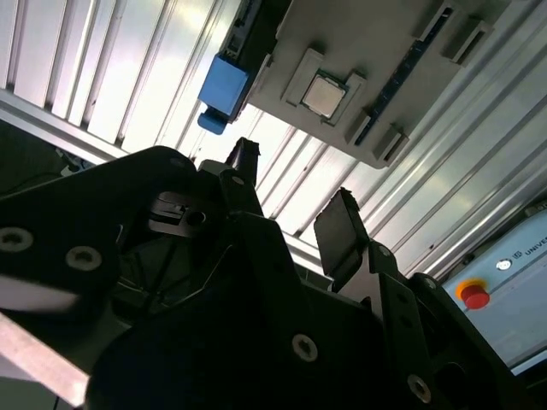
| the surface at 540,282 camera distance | 42.0 cm. |
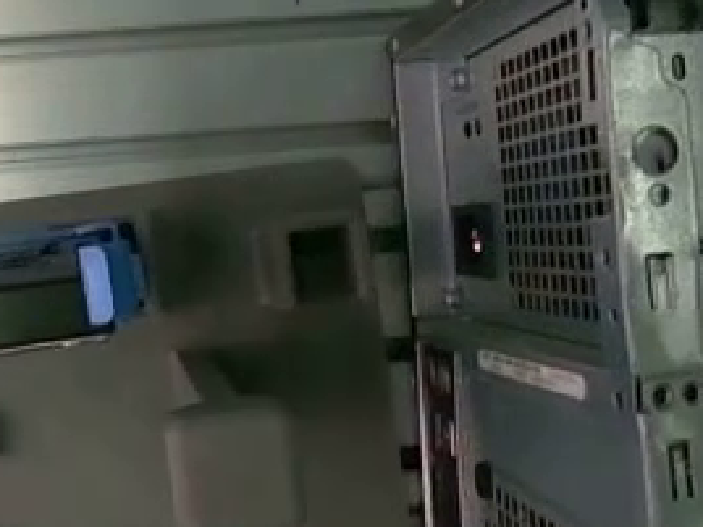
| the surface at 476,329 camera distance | 33.6 cm. |
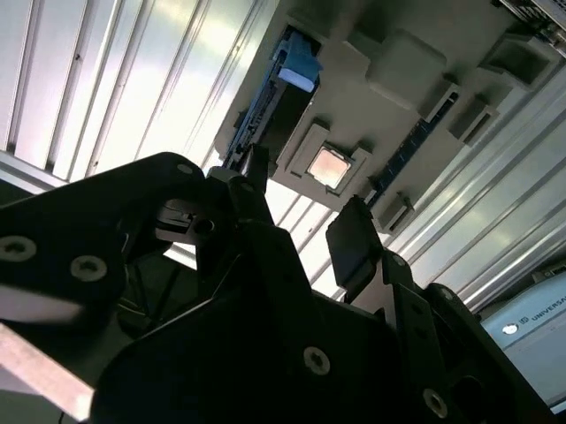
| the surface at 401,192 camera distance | 35.6 cm. |
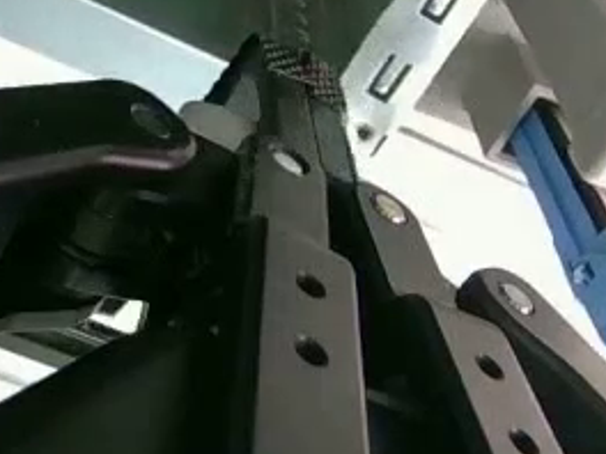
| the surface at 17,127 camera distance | 9.7 cm. |
